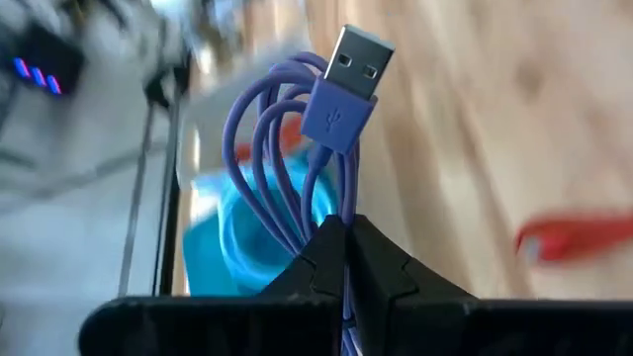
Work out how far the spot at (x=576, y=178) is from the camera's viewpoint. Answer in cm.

27.2 centimeters.

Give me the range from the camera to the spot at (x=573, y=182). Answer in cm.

27.2 centimeters.

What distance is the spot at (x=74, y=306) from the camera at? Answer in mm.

1871 millimeters.

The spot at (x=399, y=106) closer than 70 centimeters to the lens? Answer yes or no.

Yes.

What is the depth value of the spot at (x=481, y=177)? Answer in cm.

30.8 centimeters.

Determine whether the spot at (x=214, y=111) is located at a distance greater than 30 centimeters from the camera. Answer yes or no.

Yes.

